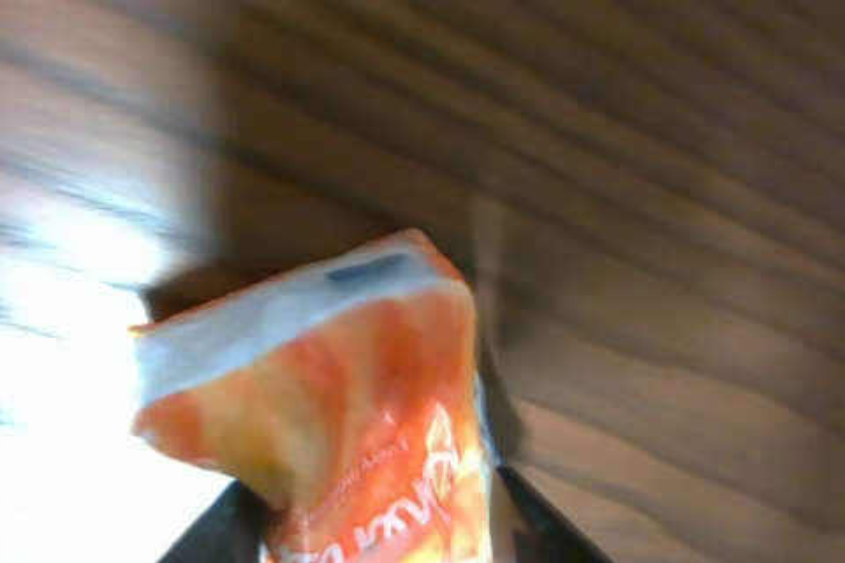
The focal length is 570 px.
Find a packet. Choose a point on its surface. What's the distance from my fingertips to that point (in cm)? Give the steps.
Where the fingertips would meet: at (359, 523), depth ≈ 9.5 cm
Packet: at (308, 375), depth ≈ 8.3 cm
Ahead = object depth − fingertip depth = 8.3 − 9.5 = -1.2 cm
Right of the fingertips ≈ -0.7 cm
Down from the fingertips ≈ -2.6 cm
Total distance = √(ahead² + right² + down²) = √((-1.2)² + (-0.7)² + (-2.6)²) = 2.9 cm
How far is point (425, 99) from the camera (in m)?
0.094
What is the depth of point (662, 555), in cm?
15.9
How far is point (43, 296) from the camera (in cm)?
9.6
